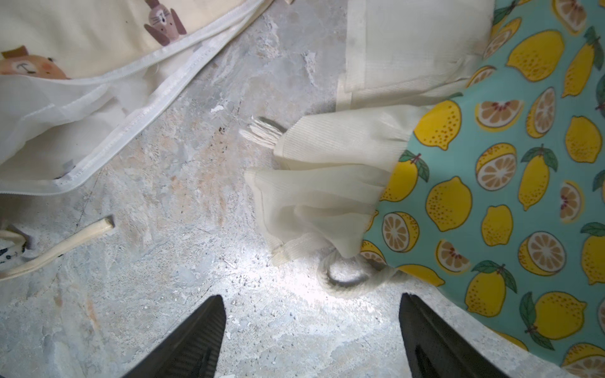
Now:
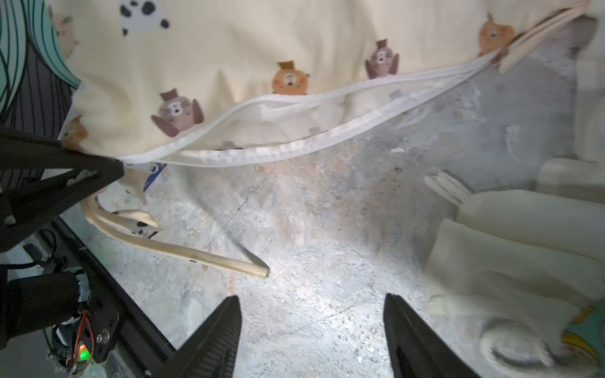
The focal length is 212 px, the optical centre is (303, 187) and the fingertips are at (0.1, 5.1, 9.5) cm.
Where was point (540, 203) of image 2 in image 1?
[322, 123]
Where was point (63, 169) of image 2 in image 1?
out of view
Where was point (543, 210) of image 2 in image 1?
[322, 130]
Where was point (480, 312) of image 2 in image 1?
[313, 248]
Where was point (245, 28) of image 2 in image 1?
out of view
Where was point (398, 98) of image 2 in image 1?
[197, 51]
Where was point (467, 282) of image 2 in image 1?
[288, 224]
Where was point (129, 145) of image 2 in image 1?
out of view
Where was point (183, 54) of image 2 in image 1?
out of view
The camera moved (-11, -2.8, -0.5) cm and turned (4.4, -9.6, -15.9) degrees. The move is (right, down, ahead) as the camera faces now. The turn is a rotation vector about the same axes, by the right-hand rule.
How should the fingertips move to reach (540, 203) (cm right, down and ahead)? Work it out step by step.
Same point in image 1: (322, 123)
Lens distortion: small
With the camera's turn undone = (322, 123) rotated by (-4.4, 9.6, 15.9) degrees = (373, 151)
Disparity in x = 373 − 540 = -167 px
Pixels from centre = 373 − 303 = 70 px
Depth = (focal length × move right − pixels from centre × move ahead) ÷ disparity = (212 × (-11) − 70 × (-0.5)) ÷ (-167) = (-2332 − (-35)) ÷ (-167) = -2297 ÷ (-167) = 13.8 cm
Right of the camera = (x − centre x) × depth ÷ focal length = (540 − 303) × 13.8 ÷ 212 = 15.4 cm
Down from the camera = (y − centre y) × depth ÷ focal length = (203 − 187) × 13.8 ÷ 212 = 1.0 cm
From the fingertips = (right, down, depth) − fingertips = (15.4, 1.0, 13.8) − (0.1, 5.1, 9.5) = (15.3, -4.1, 4.3) cm
Between the fingers? no
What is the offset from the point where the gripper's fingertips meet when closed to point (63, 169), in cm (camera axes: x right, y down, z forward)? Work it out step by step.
Same point in image 1: out of view, so can't triangulate
Depth ≈ 15.1 cm
Right of the camera = (x − centre x) × depth ÷ focal length = (63 − 303) × 15.1 ÷ 212 = -17.1 cm
Down from the camera = (y − centre y) × depth ÷ focal length = (169 − 187) × 15.1 ÷ 212 = -1.3 cm
From the fingertips = (right, down, depth) − fingertips = (-17.1, -1.3, 15.1) − (0.1, 5.1, 9.5) = (-17.2, -6.4, 5.6) cm
Between the fingers? no
